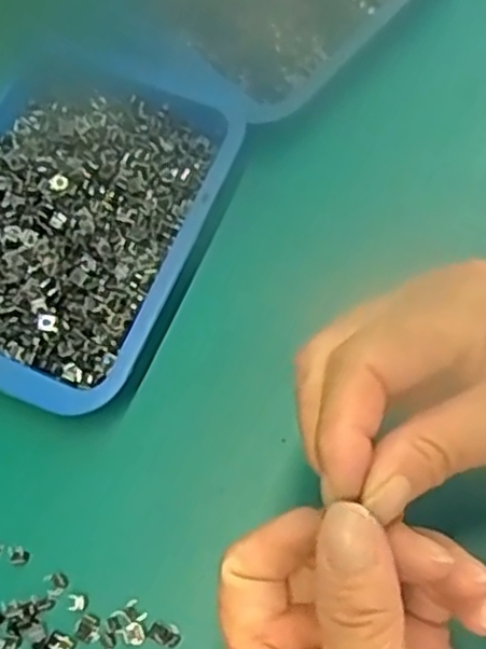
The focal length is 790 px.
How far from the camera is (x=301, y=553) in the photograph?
22.3cm

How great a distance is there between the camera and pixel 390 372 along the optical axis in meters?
0.216

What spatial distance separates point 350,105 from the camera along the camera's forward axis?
1.169ft

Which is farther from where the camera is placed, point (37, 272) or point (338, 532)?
point (37, 272)

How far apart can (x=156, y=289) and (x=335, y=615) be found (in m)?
0.171

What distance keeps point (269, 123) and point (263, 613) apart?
0.215m

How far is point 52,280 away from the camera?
33.3 centimetres

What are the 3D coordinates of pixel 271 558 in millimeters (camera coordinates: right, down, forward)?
(8, 69, 224)

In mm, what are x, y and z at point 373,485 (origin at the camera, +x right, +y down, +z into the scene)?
(36, 45, 213)

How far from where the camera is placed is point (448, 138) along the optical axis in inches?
14.09

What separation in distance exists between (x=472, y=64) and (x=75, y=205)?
0.612 ft

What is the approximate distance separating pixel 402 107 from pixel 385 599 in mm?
233

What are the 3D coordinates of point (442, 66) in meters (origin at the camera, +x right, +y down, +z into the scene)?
(0.088, -0.112, 0.362)

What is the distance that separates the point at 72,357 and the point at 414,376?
0.163 meters

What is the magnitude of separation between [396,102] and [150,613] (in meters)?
0.242

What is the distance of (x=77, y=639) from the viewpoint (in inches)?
11.83

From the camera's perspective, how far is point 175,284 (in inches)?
13.17

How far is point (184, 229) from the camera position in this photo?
0.335 m

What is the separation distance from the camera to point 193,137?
0.363 meters
